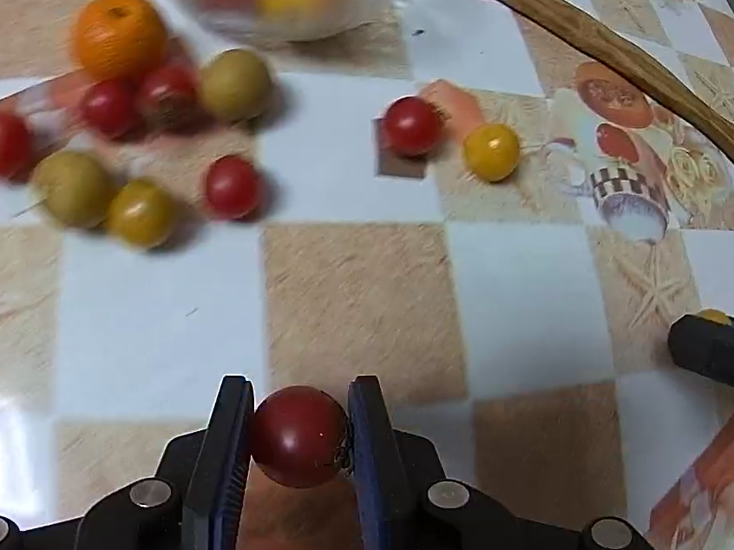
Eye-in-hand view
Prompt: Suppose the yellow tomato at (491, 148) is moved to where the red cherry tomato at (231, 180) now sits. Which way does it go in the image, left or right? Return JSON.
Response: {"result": "left"}

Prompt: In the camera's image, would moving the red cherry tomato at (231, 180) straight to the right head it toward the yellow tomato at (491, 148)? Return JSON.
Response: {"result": "yes"}

